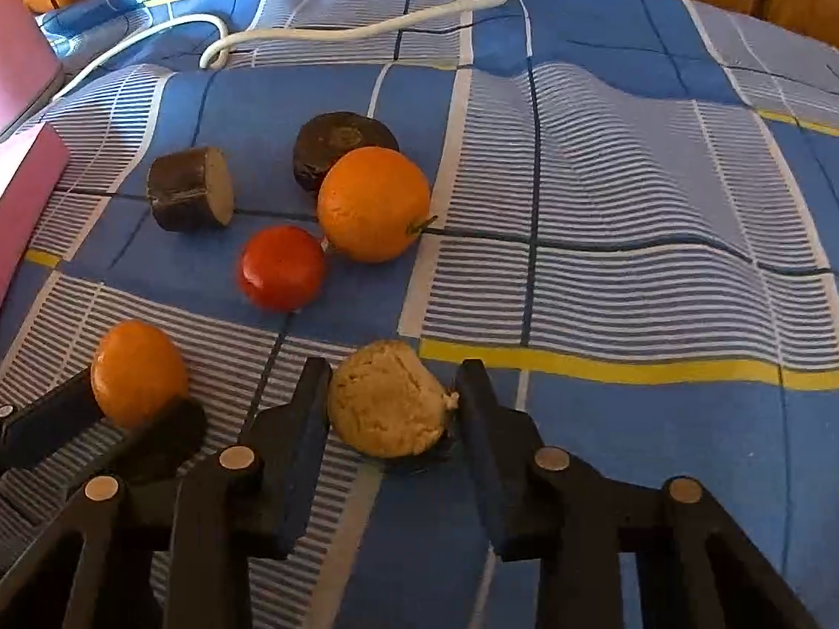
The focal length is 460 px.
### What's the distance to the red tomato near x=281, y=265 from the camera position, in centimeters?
I'd estimate 14.1 centimeters.

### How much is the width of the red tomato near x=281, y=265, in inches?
Around 1.1 inches, I'd say.

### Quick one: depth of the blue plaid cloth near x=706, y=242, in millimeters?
Somewhere near 141 millimeters.

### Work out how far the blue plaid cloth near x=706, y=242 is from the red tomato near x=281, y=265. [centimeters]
roughly 15.1 centimeters

